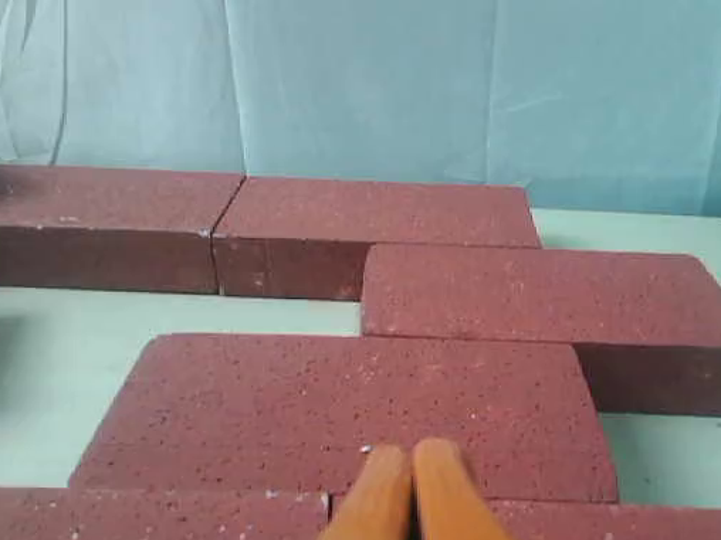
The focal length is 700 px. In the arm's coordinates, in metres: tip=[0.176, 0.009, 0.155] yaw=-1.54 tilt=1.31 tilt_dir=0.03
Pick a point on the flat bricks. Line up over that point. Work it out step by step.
Flat bricks: at (352, 404)
Going straight down, the gripper lands: below the picture
Offset right in the picture ≈ -0.029 m
Offset up in the picture ≈ 0.176 m
Picture right, in the arm's axes = (cos(yaw), sin(yaw)) = (cos(-1.54), sin(-1.54)) = (0.031, -1.000)
Picture up, in the arm's axes = (-sin(yaw), cos(yaw)) = (1.000, 0.031)
Move = offset right × picture right + offset up × picture up = -0.029 × (0.031, -1.000) + 0.176 × (1.000, 0.031) = (0.175, 0.034) m
New position = tip + move = (0.176, 0.009) + (0.175, 0.034) = (0.351, 0.043) m
Distance to move = √(0.175² + 0.034²) = 0.178 m
Lined up before the move (within 0.02 m)? 0.178 ≥ 0.02, so no
